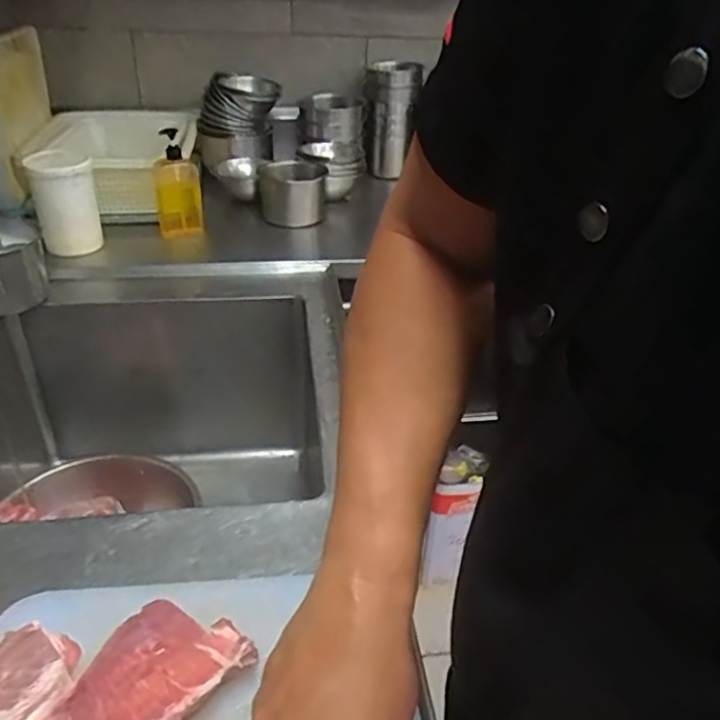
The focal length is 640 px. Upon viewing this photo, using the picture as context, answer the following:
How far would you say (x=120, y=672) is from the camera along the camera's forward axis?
467mm

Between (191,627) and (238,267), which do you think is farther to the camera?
(238,267)

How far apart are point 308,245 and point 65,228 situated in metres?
0.51

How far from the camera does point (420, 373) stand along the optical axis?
1.298 feet

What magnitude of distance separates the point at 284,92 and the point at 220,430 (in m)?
0.88

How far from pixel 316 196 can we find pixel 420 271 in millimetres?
1061

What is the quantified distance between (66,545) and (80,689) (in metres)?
0.23

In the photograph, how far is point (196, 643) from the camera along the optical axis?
1.652ft

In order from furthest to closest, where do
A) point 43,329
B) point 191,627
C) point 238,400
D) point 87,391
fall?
point 238,400, point 87,391, point 43,329, point 191,627

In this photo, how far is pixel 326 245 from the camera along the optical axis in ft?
4.86

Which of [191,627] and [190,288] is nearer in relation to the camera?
[191,627]

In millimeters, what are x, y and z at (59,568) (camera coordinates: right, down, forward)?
(-295, 204, 625)

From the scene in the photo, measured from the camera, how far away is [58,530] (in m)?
0.67

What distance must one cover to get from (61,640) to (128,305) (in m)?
0.72

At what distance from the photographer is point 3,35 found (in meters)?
1.27

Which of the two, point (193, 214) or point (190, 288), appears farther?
point (193, 214)

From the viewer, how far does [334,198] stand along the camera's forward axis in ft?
4.88

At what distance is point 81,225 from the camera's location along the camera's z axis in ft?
3.88

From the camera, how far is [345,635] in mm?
340

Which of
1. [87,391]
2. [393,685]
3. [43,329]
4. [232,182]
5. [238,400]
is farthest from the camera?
[232,182]

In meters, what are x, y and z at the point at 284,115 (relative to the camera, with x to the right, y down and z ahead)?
(-0.195, -0.630, 1.640)

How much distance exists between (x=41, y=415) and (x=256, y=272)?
0.49 metres

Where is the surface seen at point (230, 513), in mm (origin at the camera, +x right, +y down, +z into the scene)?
(-140, 167, 692)
